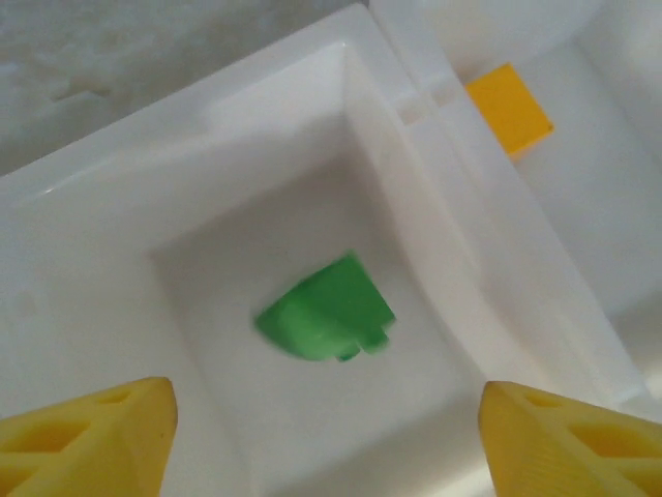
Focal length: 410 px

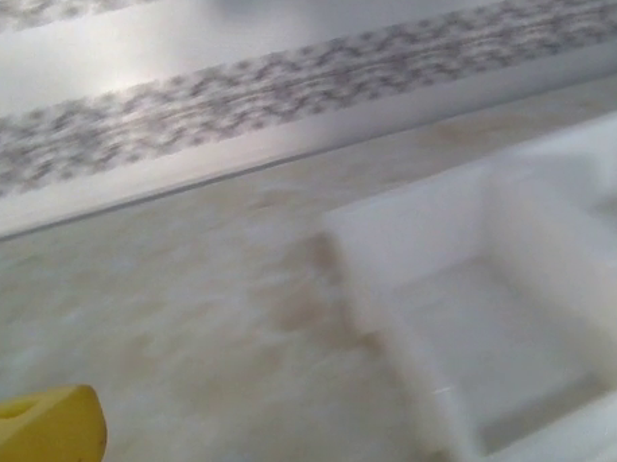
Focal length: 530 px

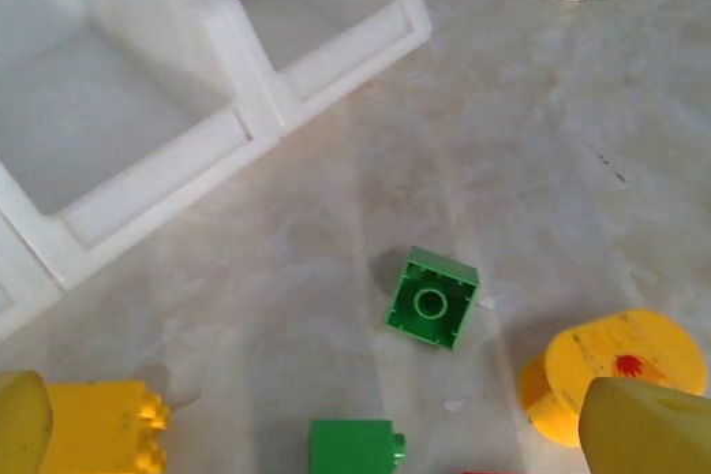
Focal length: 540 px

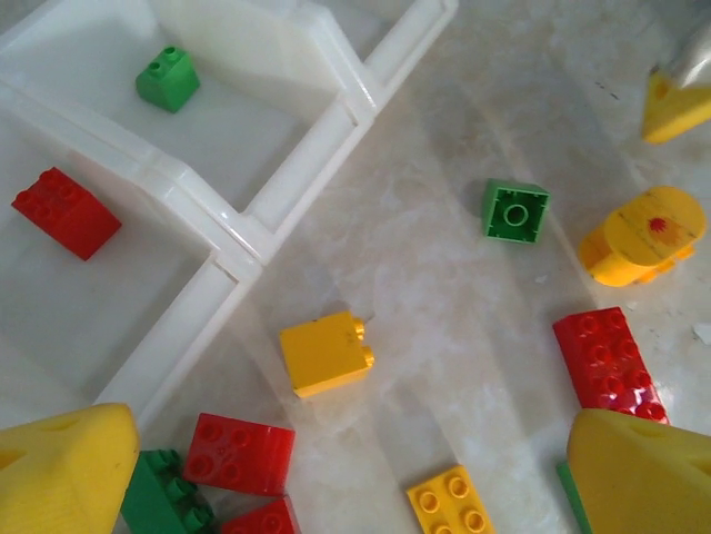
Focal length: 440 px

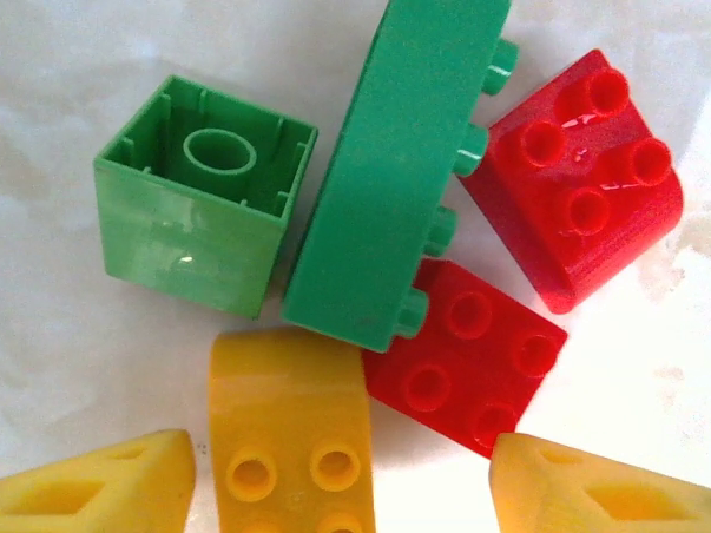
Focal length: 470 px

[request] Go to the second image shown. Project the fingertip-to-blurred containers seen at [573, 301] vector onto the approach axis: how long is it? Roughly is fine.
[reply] 18 centimeters
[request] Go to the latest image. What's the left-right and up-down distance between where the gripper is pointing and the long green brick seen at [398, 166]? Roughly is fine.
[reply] 1 centimeter right and 6 centimeters up
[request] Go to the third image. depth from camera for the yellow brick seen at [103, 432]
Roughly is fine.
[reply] 18 centimeters
